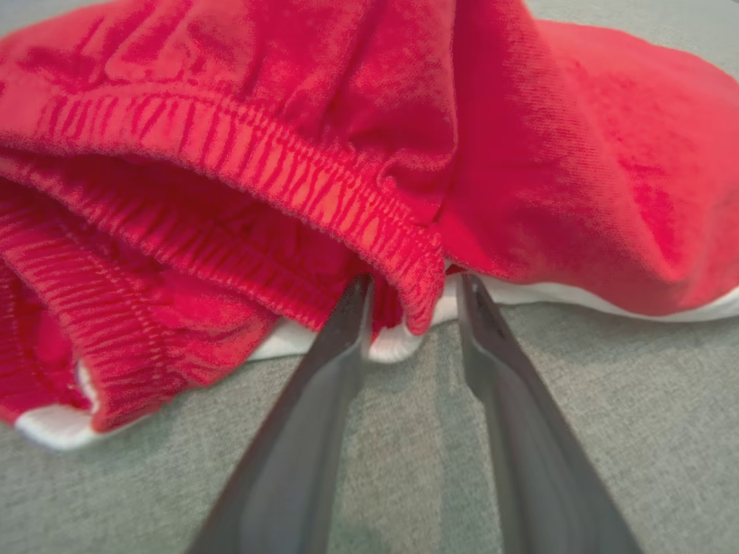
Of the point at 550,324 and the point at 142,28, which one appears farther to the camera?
the point at 550,324

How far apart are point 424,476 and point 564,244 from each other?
74mm

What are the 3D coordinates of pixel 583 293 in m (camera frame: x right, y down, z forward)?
(0.065, 0.005, 0.108)

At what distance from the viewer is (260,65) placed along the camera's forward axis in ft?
0.259

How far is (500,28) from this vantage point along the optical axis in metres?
0.076

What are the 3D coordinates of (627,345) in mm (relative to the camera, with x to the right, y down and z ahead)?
(92, 25, 126)

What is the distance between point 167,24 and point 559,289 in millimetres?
121

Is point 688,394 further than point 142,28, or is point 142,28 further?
point 688,394

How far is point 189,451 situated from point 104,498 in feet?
0.070

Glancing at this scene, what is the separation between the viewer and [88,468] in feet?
0.328

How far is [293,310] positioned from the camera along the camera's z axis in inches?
4.22

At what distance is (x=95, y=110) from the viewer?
0.077 meters

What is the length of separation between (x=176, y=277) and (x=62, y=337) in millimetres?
32

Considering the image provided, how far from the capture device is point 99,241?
0.097m

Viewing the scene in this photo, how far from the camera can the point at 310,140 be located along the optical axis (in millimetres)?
84

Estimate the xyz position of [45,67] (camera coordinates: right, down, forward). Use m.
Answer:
(-0.070, -0.045, 0.082)

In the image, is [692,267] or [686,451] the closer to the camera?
[692,267]

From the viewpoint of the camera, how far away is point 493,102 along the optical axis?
0.085 metres

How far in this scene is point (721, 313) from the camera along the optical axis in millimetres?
113

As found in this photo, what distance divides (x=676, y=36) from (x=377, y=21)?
353 millimetres

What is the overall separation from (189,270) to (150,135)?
34 mm
